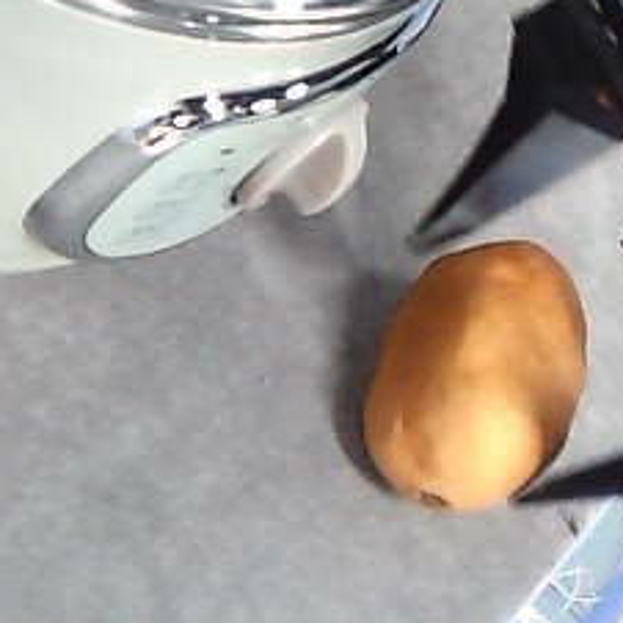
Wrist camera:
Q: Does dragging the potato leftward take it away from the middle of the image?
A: no
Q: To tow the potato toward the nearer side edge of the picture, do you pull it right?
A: yes
